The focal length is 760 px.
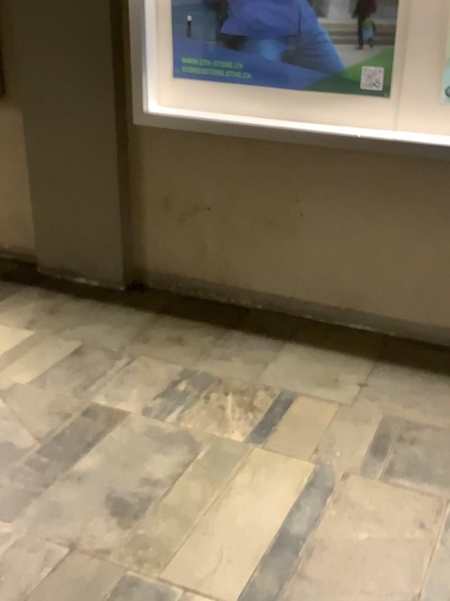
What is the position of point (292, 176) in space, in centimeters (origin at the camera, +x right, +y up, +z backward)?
(25, 47, -289)

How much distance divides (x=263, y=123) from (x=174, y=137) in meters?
0.49

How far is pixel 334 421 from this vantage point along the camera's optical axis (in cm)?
238

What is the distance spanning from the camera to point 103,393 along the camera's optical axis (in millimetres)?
2538

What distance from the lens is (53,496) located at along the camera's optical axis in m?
2.04

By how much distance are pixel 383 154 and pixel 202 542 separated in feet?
4.97

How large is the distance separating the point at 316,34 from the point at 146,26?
669mm

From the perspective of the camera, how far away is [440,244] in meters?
2.74

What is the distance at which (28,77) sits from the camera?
3.12m

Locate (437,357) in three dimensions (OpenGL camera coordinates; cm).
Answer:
(77, -21, -276)

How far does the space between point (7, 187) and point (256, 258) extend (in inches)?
49.2

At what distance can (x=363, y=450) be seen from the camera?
7.36 feet

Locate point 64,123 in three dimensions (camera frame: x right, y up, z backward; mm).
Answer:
(-656, 724, -3126)

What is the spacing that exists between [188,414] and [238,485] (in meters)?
0.39

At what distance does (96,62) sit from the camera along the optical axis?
295 cm

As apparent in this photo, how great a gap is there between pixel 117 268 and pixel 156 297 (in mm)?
213

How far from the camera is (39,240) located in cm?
343

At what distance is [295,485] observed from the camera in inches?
82.5
